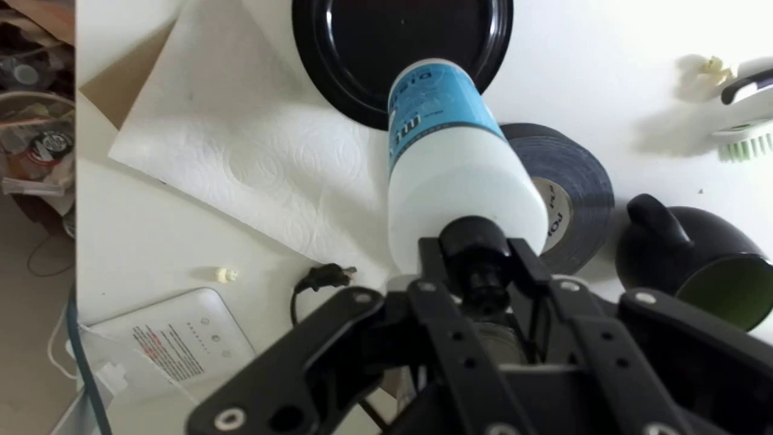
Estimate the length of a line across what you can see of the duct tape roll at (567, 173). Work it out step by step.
Real size ≈ 12.9 cm
Edge pixels: (547, 127), (588, 261)
Apparent size = √((588 − 547)² + (261 − 127)²) = 140 px
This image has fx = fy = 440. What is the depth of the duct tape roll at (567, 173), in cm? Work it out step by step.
Distance from the camera = focal length × real size ÷ apparent size = 440 × 12.9 ÷ 140 = 40.5 cm
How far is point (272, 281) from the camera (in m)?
0.467
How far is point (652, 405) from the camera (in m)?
0.075
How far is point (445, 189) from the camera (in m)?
0.171
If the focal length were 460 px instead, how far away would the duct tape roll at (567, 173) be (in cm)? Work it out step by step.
Distance from the camera = focal length × real size ÷ apparent size = 460 × 12.9 ÷ 140 = 42.4 cm
